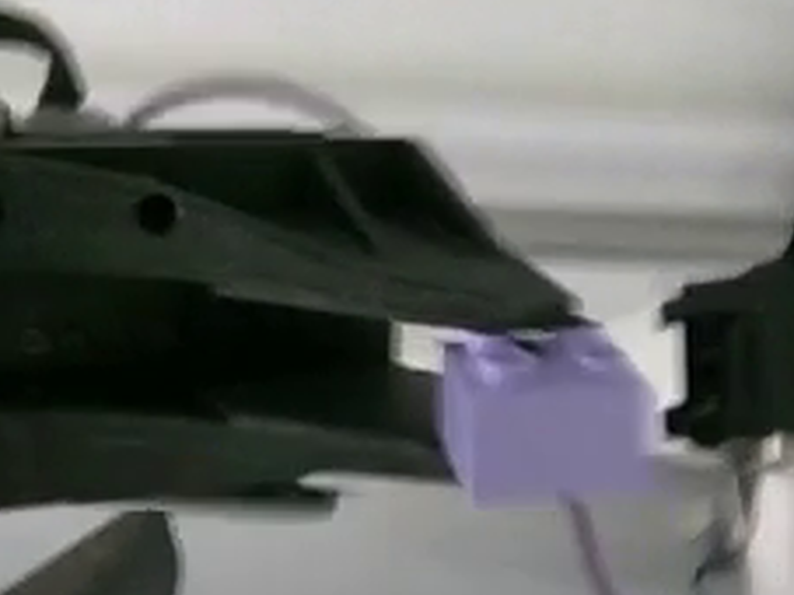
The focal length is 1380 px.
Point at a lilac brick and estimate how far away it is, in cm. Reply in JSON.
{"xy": [543, 421], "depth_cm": 23.3}
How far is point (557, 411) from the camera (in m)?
0.23
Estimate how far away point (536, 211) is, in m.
1.01
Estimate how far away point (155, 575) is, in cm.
13.8
